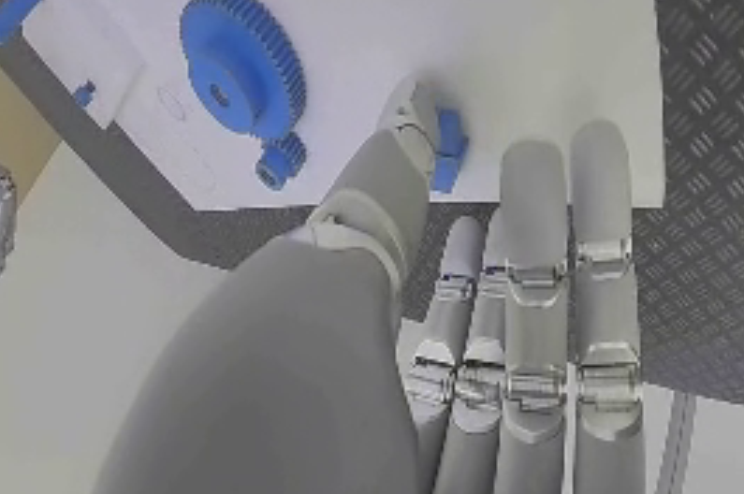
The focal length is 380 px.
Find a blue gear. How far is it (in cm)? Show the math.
Location: (240, 54)
Edge pixels: (185, 8), (296, 119)
Size in the image = sqrt((296 - 185)^2 + (119 - 8)^2) = 157 px
True size: about 5.7 cm
Depth = focal length * true size / size in the image = 380 * 5.7 / 157 = 13.8 cm
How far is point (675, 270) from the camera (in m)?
0.12
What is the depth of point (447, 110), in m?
0.12
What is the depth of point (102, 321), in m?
1.18
